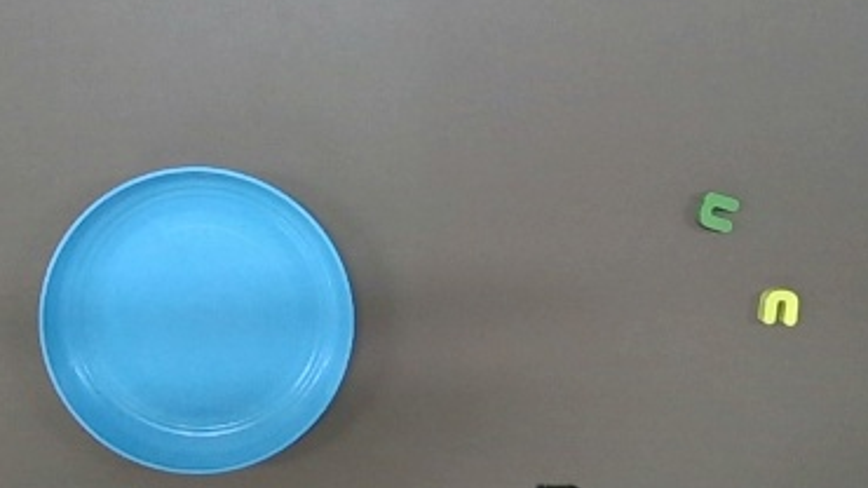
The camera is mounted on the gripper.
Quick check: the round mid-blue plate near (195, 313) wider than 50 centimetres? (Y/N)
N
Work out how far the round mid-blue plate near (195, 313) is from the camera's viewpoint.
59.0 centimetres
